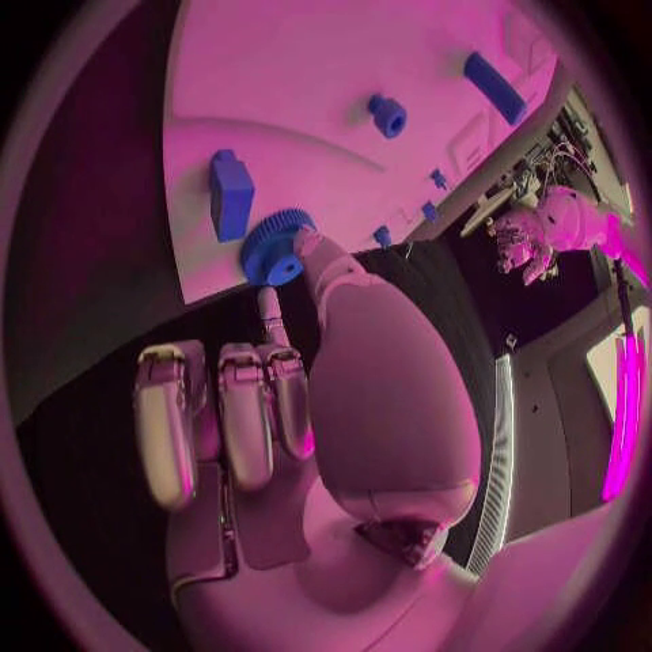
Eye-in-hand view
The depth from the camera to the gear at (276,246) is 11.5 centimeters.
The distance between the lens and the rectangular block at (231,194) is 5.2 centimeters.
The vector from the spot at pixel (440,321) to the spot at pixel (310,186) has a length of 133.8 centimeters.
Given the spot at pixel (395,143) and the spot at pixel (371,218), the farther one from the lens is the spot at pixel (371,218).
